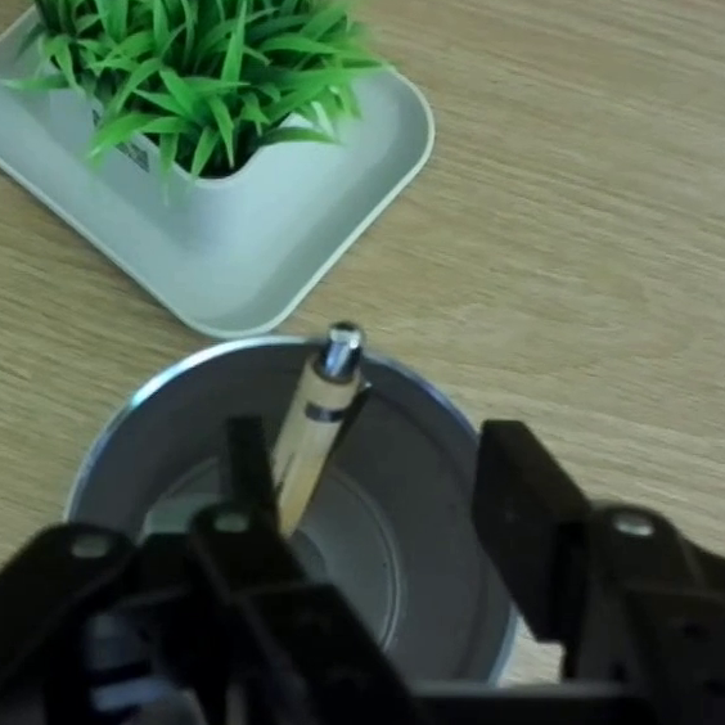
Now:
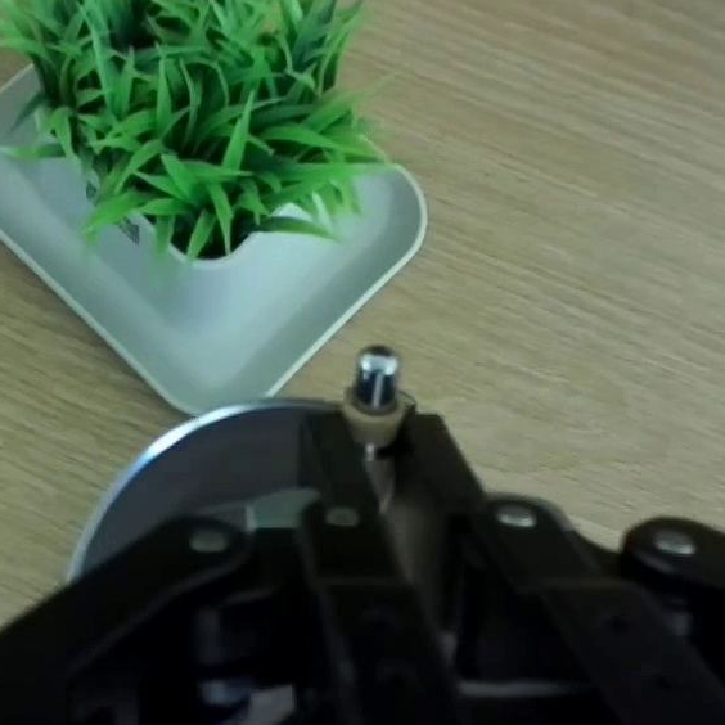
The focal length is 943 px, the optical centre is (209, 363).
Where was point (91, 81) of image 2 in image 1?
[88, 7]
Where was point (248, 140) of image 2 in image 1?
[245, 51]
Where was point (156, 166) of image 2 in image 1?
[156, 84]
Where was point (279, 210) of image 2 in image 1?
[282, 121]
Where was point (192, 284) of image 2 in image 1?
[201, 205]
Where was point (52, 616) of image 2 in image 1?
on the gripper
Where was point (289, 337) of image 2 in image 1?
[304, 255]
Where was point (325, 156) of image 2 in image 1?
[323, 62]
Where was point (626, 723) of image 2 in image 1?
on the gripper
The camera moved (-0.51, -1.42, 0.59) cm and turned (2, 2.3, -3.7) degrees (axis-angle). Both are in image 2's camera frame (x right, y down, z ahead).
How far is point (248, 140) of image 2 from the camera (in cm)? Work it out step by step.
Match in image 1: (245, 51)
Lens distortion: small
Without the rotation = (245, 51) rotated by (-2, -2.3, 3.7) degrees = (226, 89)
Disparity in y = 89 - 140 = -51 px
Pixels from centre = 89 - 363 = -274 px
Depth = (focal length × move down - pixels from centre × move ahead) / disparity = (943 × (-1.42) - (-274) × 0.59) / (-51) = (-1339.06 - (-161.66)) / (-51) = -1177.4 / (-51) = 23.1 cm
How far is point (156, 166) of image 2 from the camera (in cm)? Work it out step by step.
Match in image 1: (156, 84)
Lens distortion: small
Without the rotation = (156, 84) rotated by (-2, -2.3, 3.7) degrees = (136, 115)
Disparity in y = 115 - 166 = -51 px
Pixels from centre = 115 - 363 = -248 px
Depth = (focal length × move down - pixels from centre × move ahead) / disparity = (943 × (-1.42) - (-248) × 0.59) / (-51) = (-1339.06 - (-146.32)) / (-51) = -1192.74 / (-51) = 23.4 cm
